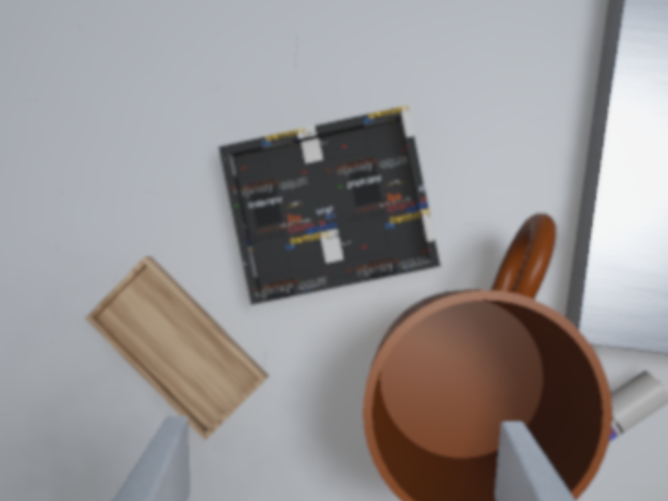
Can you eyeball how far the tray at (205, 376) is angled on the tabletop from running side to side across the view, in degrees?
45
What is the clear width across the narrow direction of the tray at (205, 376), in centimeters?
4
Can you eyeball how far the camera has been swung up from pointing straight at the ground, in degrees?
4
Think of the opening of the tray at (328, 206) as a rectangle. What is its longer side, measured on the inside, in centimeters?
8
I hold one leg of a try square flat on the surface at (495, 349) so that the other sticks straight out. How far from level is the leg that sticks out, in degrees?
90
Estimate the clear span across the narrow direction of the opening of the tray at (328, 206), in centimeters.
7
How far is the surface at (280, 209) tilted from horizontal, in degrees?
0
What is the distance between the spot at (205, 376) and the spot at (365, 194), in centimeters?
12
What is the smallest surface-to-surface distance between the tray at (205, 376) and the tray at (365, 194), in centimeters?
2
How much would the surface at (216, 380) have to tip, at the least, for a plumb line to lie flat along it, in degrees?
90
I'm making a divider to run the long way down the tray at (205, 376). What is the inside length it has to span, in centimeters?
8
